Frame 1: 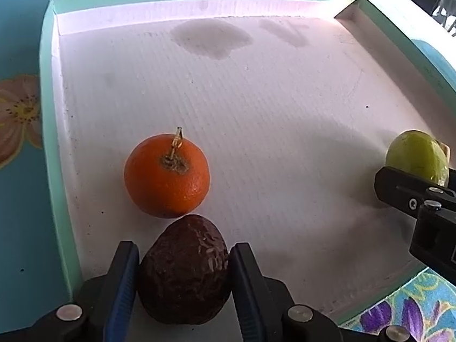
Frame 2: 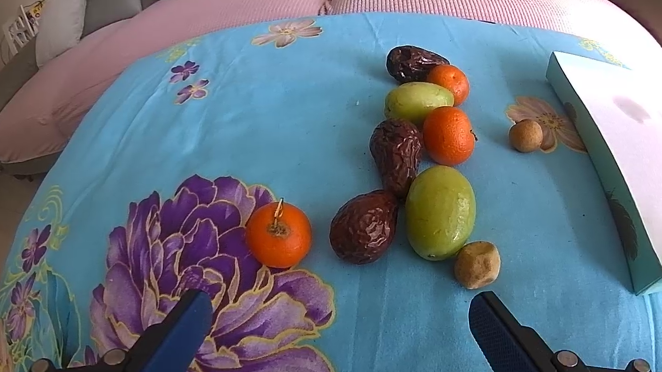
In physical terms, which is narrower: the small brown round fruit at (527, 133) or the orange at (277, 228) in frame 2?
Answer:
the small brown round fruit
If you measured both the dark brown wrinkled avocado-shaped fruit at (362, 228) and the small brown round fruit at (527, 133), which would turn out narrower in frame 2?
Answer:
the small brown round fruit
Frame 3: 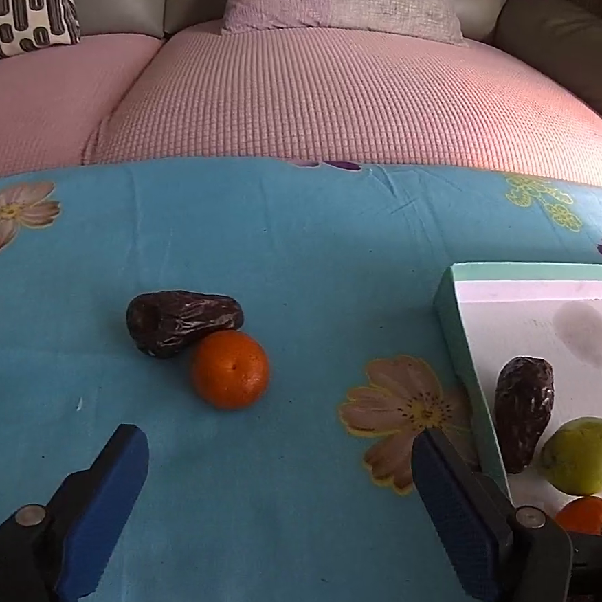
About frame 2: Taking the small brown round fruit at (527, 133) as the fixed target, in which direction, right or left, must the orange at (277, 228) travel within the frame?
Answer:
right
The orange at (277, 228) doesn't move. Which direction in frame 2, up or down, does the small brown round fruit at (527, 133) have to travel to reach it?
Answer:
down
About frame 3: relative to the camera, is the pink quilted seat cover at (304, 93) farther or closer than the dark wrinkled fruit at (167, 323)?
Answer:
farther
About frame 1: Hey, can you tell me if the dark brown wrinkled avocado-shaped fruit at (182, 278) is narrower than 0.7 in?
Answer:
no
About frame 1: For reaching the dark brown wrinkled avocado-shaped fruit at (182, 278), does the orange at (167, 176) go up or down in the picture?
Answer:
down
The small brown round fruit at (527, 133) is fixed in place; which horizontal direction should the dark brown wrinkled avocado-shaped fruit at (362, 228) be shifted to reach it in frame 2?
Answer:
right
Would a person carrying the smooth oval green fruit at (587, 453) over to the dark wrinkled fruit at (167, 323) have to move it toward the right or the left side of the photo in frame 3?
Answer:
left
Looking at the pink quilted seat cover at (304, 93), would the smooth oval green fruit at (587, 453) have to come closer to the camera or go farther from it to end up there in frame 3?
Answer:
farther
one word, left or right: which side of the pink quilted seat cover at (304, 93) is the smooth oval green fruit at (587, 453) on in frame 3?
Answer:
right
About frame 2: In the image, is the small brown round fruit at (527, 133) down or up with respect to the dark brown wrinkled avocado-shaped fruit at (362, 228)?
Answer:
up
